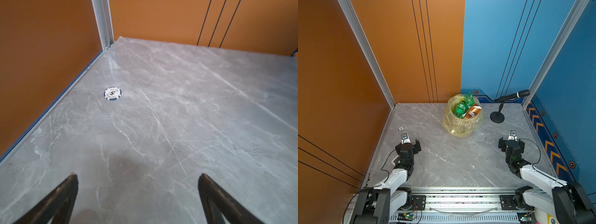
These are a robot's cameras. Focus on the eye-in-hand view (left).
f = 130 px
Prompt: Is the pointing axis of your fingers within 4 cm of the chip at (112, 93)?
Response: No

Prompt: The chip at (112, 93): how far in front of the fingers, along the direction the hand points?
Response: About 21.2 cm.

